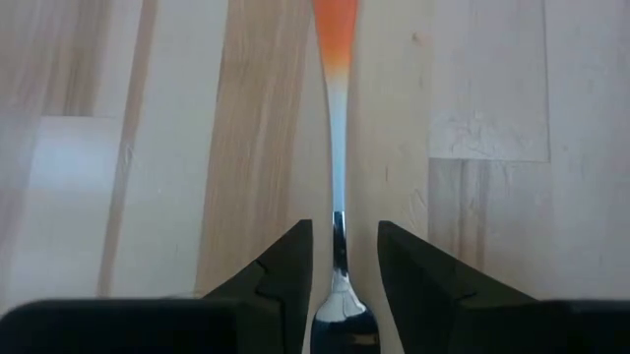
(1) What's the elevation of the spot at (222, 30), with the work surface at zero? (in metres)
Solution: 0.000 m.
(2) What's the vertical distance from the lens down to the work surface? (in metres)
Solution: 0.124 m.
